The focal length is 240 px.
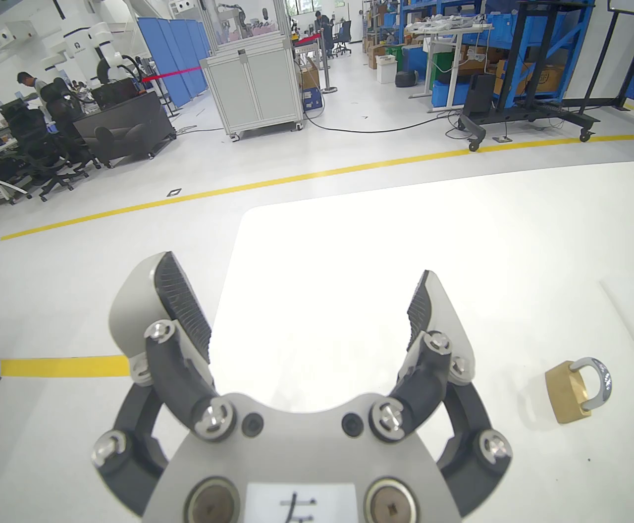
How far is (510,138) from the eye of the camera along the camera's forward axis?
187.9 centimetres

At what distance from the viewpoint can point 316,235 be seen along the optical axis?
0.399 m

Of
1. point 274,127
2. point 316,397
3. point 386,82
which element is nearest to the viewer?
point 316,397

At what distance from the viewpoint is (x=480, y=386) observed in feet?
0.716

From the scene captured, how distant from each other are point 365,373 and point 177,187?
102.68 inches

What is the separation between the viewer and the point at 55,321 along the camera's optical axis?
1.326 meters

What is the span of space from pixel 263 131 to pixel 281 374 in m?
3.331

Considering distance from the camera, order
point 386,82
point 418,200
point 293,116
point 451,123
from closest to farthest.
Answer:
point 418,200
point 451,123
point 293,116
point 386,82

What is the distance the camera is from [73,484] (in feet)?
2.425

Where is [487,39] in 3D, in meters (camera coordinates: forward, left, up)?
(1.986, -1.672, 2.089)

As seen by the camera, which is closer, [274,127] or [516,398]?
[516,398]

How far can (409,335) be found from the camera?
263 millimetres

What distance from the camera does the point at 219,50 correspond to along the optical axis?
91.03 inches

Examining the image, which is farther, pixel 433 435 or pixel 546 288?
pixel 546 288

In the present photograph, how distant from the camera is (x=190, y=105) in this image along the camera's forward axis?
211.85 inches

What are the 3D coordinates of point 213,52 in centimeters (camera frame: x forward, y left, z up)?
(233.4, 99.1, 218.3)

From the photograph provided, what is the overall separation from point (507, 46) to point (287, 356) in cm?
300.0

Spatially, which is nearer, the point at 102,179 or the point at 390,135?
the point at 390,135

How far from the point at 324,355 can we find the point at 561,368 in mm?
229

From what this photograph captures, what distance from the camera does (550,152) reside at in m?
1.653

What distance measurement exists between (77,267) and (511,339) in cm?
240.0

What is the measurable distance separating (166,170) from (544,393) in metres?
3.334

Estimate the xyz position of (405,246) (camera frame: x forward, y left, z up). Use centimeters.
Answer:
(35.3, -14.5, 2.4)
